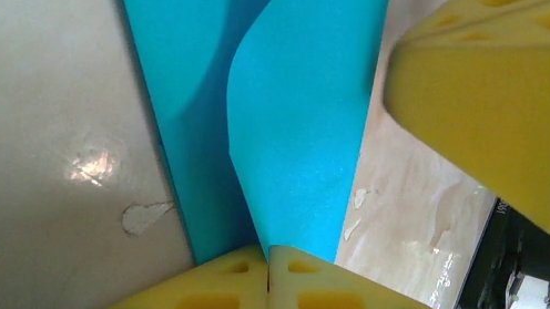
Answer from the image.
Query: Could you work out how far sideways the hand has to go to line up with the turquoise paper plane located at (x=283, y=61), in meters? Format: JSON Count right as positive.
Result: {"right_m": 0.003}
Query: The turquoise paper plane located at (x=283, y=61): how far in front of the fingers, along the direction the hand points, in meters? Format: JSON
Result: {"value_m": 0.011}
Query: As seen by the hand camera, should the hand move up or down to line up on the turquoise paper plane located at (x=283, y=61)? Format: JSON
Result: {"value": "up"}
